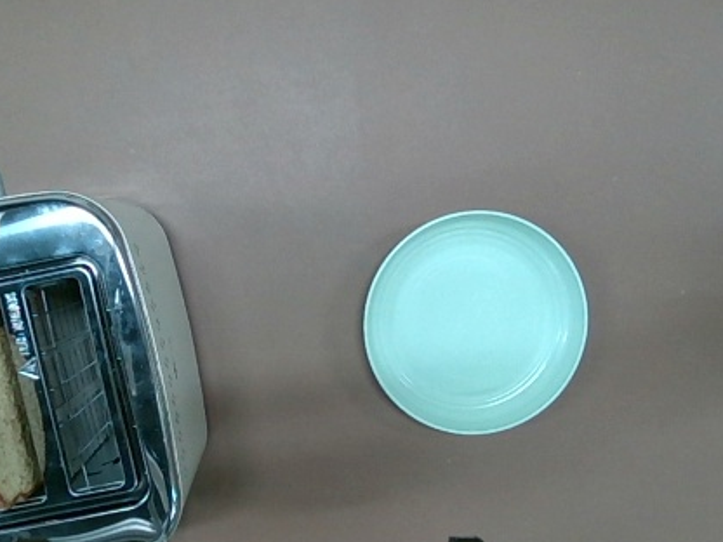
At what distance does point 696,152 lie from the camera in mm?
640

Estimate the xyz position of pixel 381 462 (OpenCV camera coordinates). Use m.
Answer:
(0.018, 0.178, 0.623)

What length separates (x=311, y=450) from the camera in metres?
0.614

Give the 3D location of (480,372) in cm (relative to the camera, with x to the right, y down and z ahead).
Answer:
(10.7, 9.3, 62.3)

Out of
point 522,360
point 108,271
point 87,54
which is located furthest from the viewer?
point 522,360

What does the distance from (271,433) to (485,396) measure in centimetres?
19.8

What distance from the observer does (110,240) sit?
0.406m

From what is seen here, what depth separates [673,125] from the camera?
2.087 ft

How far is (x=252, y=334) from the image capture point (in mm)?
602

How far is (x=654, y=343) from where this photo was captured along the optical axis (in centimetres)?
64.7

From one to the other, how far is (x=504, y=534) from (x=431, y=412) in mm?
144

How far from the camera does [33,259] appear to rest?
0.397 metres

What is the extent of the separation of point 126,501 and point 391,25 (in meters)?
0.443

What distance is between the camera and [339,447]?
2.026 feet

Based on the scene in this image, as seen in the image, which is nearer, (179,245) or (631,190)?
(179,245)

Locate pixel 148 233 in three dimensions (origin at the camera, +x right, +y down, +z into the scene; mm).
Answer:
(-166, -29, 511)

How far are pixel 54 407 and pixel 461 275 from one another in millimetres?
359

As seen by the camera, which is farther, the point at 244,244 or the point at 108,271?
the point at 244,244

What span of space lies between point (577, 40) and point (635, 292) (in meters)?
0.232

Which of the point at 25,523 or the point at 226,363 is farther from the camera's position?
the point at 226,363

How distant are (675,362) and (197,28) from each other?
1.733ft

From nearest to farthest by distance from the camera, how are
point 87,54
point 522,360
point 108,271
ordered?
point 108,271
point 87,54
point 522,360

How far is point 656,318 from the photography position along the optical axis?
25.43 inches
